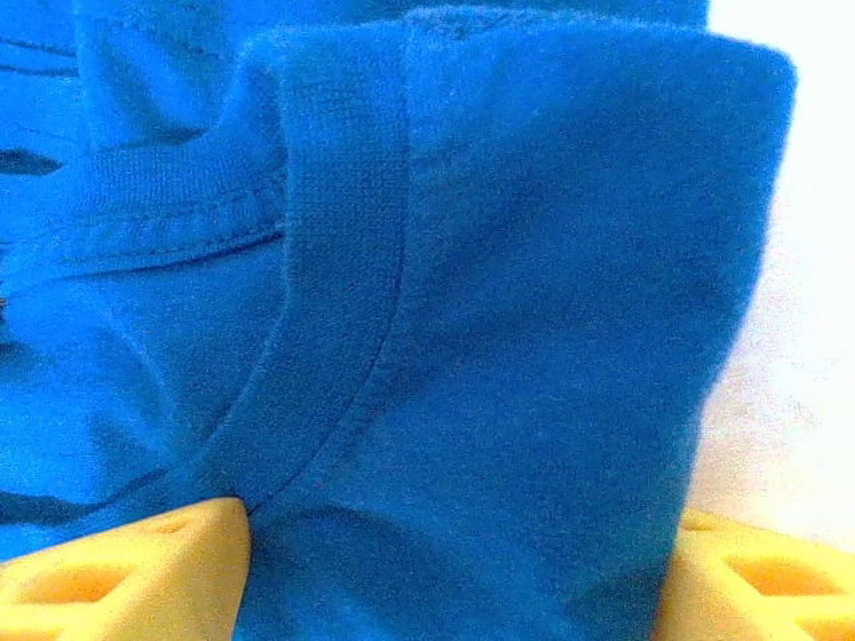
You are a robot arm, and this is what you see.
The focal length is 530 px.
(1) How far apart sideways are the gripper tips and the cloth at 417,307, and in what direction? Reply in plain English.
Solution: Compared with the fingertips, the cloth at 417,307 sits off to the side by 0.2 centimetres to the left.
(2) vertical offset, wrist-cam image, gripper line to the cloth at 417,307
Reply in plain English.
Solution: In the end effector frame, the vertical misalignment between the approach axis and the cloth at 417,307 is 4.2 centimetres up.
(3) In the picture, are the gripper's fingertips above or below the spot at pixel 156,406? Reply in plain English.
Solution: In the picture, the gripper's fingertips are below the spot at pixel 156,406.
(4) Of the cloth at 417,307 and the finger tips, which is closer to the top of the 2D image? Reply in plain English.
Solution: The cloth at 417,307 is closer to the top edge than the finger tips.
